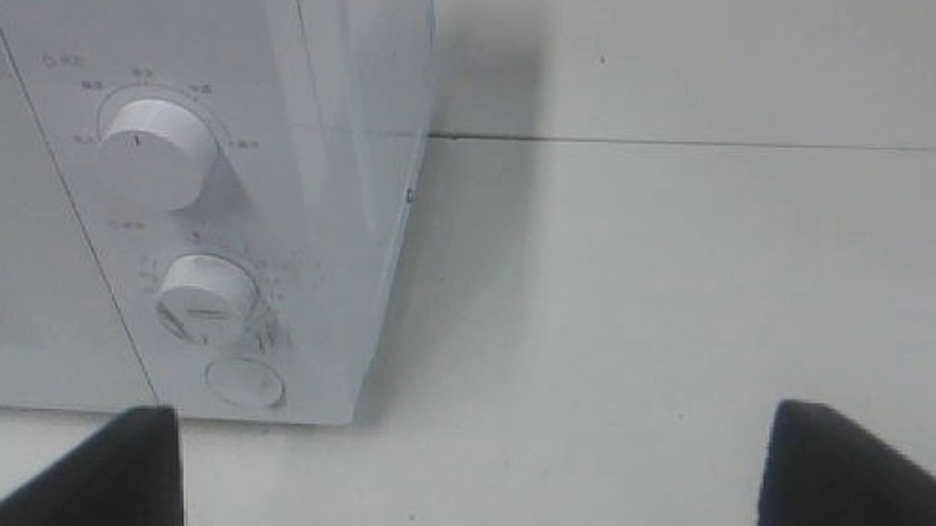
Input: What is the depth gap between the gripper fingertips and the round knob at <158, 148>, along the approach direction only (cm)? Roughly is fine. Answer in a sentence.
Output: Ignoring sideways offset, the round knob at <158, 148> is ahead of the fingertips along the approach axis by 21 cm.
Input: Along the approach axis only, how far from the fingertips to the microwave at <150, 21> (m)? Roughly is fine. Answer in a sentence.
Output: Projected onto the approach axis, the distance from the fingertips to the microwave at <150, 21> comes to 0.21 m.
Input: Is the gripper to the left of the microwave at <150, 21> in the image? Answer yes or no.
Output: no
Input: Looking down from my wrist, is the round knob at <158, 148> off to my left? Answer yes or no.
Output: yes
